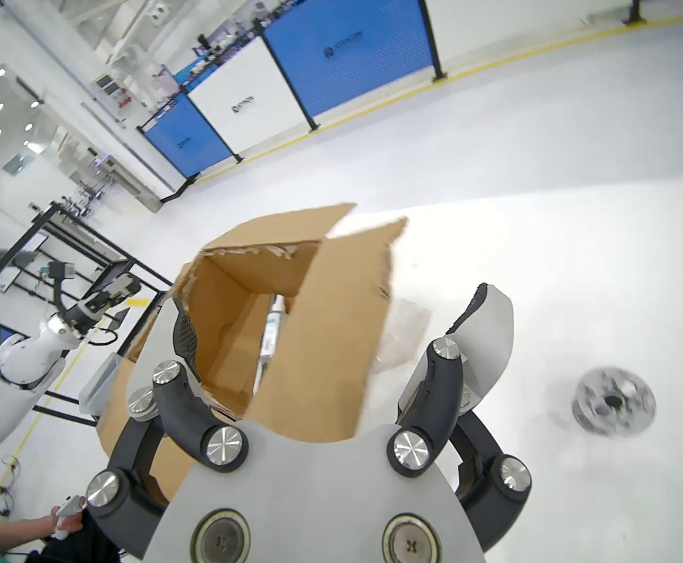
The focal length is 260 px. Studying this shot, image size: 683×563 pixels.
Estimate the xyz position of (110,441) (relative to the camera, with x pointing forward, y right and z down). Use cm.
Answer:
(32.4, -28.4, 22.3)

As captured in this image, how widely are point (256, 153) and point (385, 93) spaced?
1.979 m

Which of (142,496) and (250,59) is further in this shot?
(250,59)

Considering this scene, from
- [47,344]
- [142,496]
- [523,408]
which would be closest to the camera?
[142,496]

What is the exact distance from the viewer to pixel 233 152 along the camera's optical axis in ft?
12.309

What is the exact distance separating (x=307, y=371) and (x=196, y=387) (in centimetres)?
16.4

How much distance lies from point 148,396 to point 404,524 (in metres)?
0.078

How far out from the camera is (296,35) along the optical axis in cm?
232.1

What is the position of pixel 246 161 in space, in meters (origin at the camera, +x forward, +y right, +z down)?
(3.688, -1.167, -1.604)

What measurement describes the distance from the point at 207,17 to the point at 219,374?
15.399 ft

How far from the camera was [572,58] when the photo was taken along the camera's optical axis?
1.543m

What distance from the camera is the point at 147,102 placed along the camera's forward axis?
3.921 metres

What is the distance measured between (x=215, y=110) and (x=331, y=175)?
86.44 inches

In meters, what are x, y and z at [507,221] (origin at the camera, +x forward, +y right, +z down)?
(0.396, 0.291, -0.083)

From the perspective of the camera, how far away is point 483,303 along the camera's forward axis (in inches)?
3.57

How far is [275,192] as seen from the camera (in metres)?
2.565

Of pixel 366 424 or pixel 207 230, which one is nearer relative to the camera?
pixel 366 424

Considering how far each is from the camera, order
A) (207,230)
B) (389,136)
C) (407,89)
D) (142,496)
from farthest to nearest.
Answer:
(207,230)
(407,89)
(389,136)
(142,496)

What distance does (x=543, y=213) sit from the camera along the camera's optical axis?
0.371 m

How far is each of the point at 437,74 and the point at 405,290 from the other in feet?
9.041

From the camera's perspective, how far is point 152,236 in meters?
3.702

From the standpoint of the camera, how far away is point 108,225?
407.5 cm
